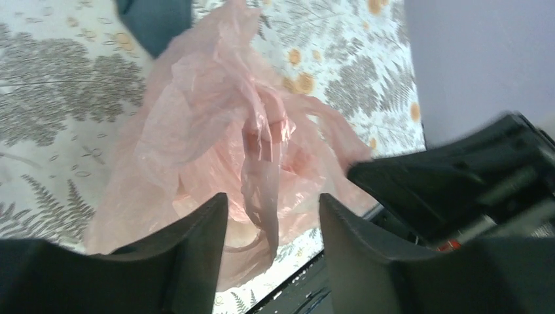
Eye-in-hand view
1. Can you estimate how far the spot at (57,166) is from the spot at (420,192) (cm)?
28.4 cm
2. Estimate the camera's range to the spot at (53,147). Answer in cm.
22.2 cm
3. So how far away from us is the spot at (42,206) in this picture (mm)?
218 mm
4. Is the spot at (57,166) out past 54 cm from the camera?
nope
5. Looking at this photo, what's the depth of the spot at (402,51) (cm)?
56.4 cm
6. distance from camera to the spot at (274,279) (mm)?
366 mm
